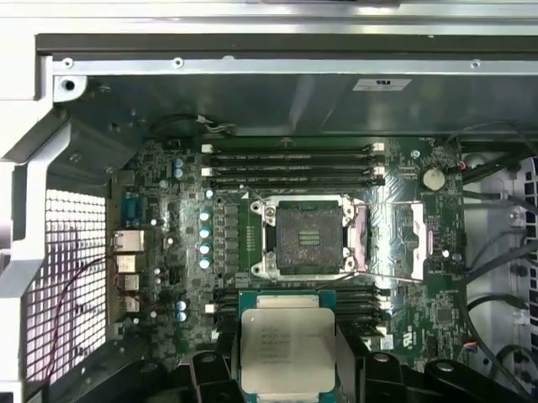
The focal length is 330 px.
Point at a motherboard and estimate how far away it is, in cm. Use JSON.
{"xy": [169, 243], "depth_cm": 29.2}
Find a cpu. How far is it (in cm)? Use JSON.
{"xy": [287, 353], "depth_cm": 14.6}
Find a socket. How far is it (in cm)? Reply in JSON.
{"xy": [310, 238], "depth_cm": 29.5}
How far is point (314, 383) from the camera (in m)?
0.147
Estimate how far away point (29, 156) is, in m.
0.160
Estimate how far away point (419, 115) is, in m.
0.249
